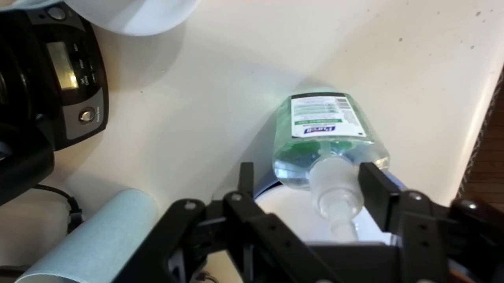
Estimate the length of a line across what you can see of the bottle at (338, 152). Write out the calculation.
Actual span ≈ 6.5 cm
Endpoints: (301, 189), (369, 124)
Apparent span = √((369 - 301)² + (189 - 124)²) = 94 px
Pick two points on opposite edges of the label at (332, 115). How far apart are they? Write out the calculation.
Actual span ≈ 4.6 cm
Endpoints: (291, 116), (356, 115)
Apparent span = √((356 - 291)² + (116 - 115)²) = 65 px
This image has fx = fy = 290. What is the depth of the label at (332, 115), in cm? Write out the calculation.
Depth = focal length · actual span / apparent span = 290 · 4.6 / 65 = 20.5 cm
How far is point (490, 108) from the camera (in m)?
0.266
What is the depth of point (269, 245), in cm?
8.6
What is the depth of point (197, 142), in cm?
29.8
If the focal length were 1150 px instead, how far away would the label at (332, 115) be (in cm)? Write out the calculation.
Depth = focal length · actual span / apparent span = 1150 · 4.6 / 65 = 81.4 cm
